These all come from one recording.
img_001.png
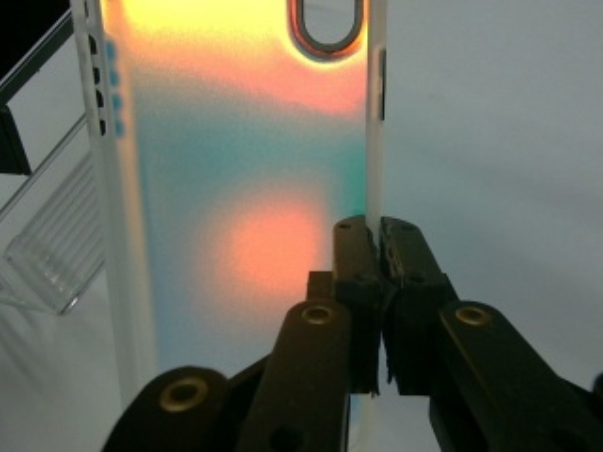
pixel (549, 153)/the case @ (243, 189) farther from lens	Pixel (549, 153)
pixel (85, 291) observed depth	28.0 cm
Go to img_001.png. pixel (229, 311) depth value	10.0 cm
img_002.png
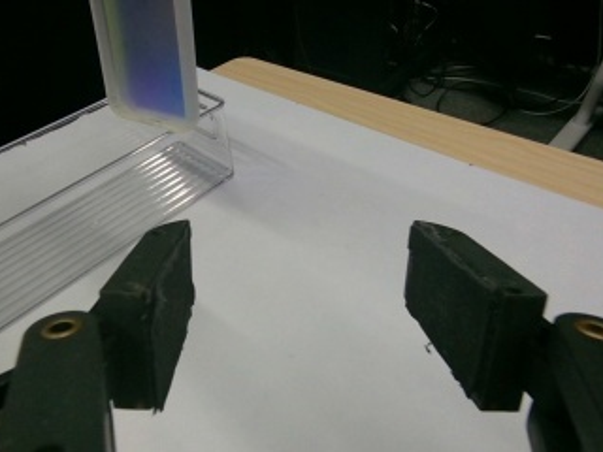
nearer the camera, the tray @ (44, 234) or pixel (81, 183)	Pixel (81, 183)
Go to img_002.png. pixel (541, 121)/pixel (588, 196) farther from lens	Pixel (541, 121)
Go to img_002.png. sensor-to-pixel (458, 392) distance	22.7 cm
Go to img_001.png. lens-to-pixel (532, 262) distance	18.2 cm
